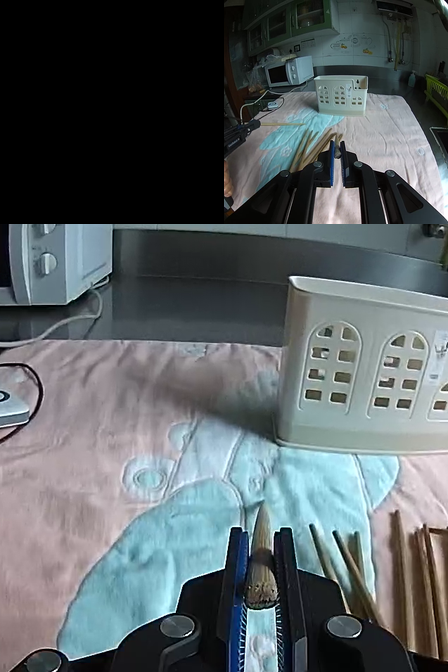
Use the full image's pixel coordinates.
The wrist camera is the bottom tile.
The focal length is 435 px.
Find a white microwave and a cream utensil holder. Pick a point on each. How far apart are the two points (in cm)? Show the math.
White microwave: pixel (0, 242), depth ≈ 64.7 cm
Cream utensil holder: pixel (380, 374), depth ≈ 36.2 cm
Offset across the image ≈ 66.7 cm
Depth offset = 64.7 - 36.2 = 28.5 cm
Total distance = √(offset across the image² + depth offset²) = √(66.7² + 28.5²) = 72.5 cm
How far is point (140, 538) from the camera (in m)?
0.279
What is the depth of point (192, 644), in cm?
7.5
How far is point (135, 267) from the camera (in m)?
1.030
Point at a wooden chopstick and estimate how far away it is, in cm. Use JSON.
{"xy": [260, 568], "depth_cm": 11.3}
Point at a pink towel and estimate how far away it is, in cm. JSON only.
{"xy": [35, 540], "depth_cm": 26.2}
